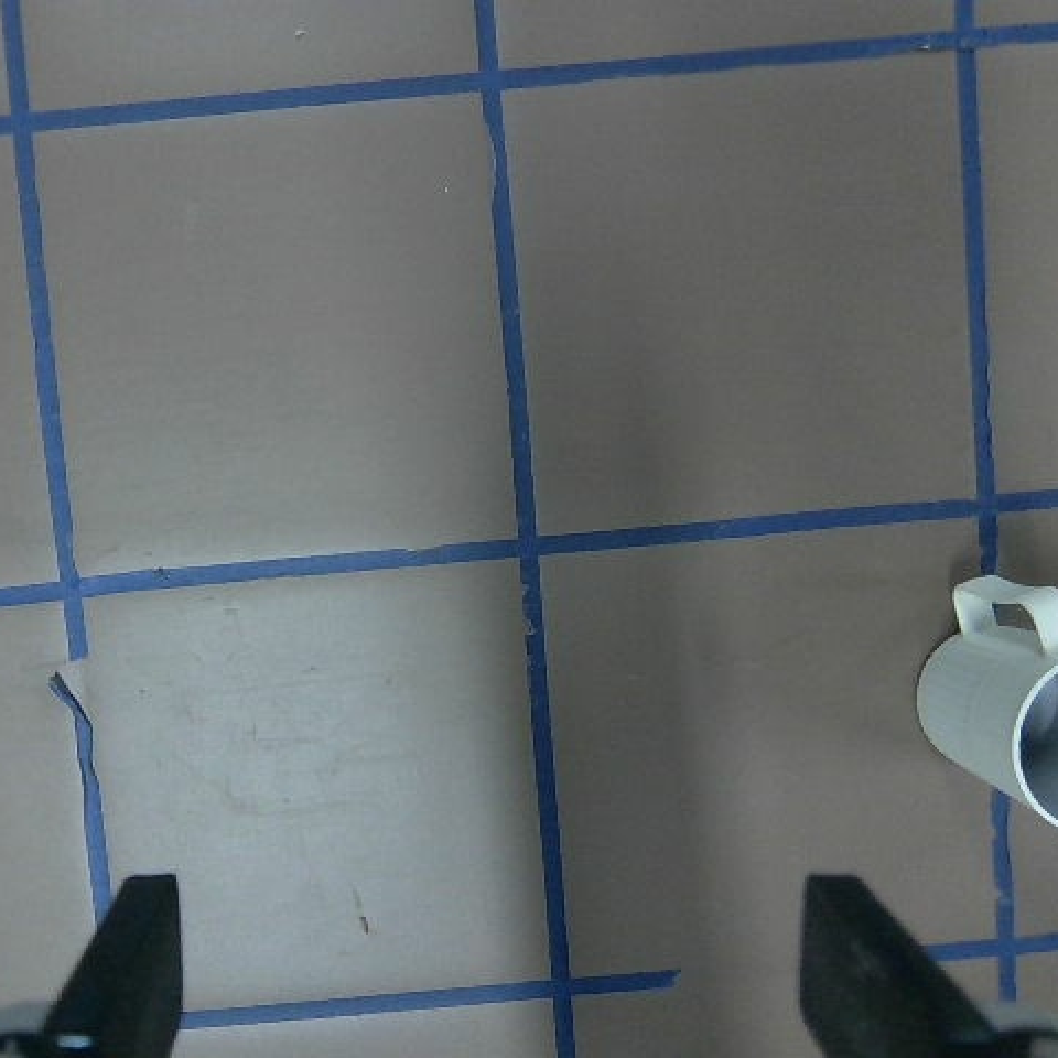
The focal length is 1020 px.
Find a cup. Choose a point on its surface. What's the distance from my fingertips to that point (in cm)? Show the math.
Where the fingertips would meet: at (484, 899), depth: about 16.0 cm
Cup: at (1008, 695), depth: about 46.1 cm
Ahead = object depth - fingertip depth = 46.1 - 16.0 = 30.1 cm
Right of the fingertips: about 26.0 cm
Down from the fingertips: about 1.6 cm
Distance = sqrt(ahead^2 + right^2 + down^2) = sqrt(30.1^2 + 26.0^2 + 1.6^2) = 39.8 cm
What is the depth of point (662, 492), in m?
0.536
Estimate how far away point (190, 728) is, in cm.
54.3
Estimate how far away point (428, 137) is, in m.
0.524
